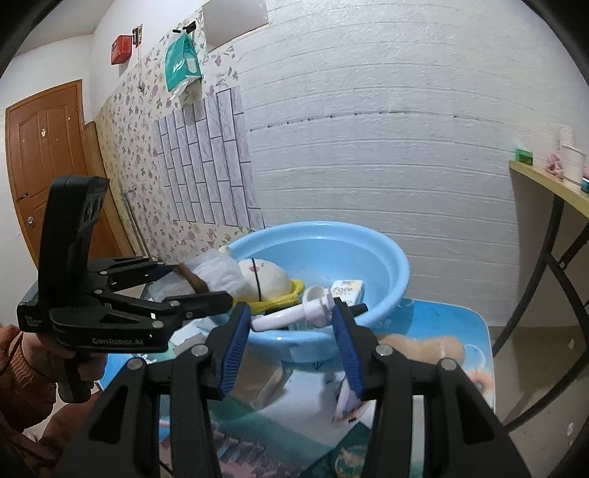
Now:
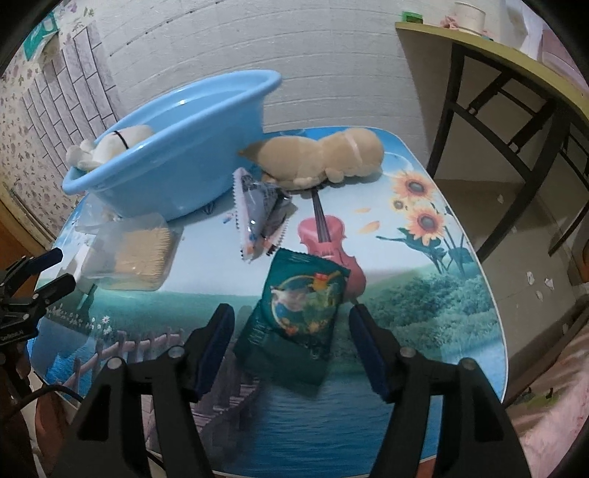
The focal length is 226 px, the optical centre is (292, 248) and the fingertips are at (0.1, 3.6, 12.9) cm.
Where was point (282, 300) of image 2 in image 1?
[345, 457]
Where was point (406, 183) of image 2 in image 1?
[473, 381]
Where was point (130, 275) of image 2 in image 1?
[243, 393]
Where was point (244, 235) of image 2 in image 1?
[340, 408]
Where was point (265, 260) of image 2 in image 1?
[346, 424]
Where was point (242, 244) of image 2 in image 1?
[336, 413]
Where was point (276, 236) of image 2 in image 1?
[360, 411]
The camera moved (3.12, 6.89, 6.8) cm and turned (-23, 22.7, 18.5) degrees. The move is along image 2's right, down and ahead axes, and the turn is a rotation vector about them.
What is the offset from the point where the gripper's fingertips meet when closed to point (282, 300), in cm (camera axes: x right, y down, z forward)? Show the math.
In image 1: (345, 457)
Lens distortion: too large to triangulate
Estimated depth: about 13.0 cm
Right of the camera = (x - centre x) * depth / focal length = (282 - 292) * 13.0 / 226 = -0.6 cm
Down from the camera = (y - centre y) * depth / focal length = (300 - 248) * 13.0 / 226 = 3.0 cm
Offset = (right, down, depth) - fingertips = (-0.6, 3.0, 13.0) - (0.1, 3.6, 12.9) = (-0.7, -0.6, 0.1) cm
Between the fingers? yes
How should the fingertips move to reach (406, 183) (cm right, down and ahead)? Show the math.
In image 1: (473, 381)
Lens distortion: too large to triangulate
Estimated depth: about 19.2 cm
Right of the camera: about 11.1 cm
Down from the camera: about -6.3 cm
Offset = (right, down, depth) - fingertips = (11.1, -6.3, 19.2) - (0.1, 3.6, 12.9) = (11.0, -9.9, 6.3) cm
Between the fingers? no
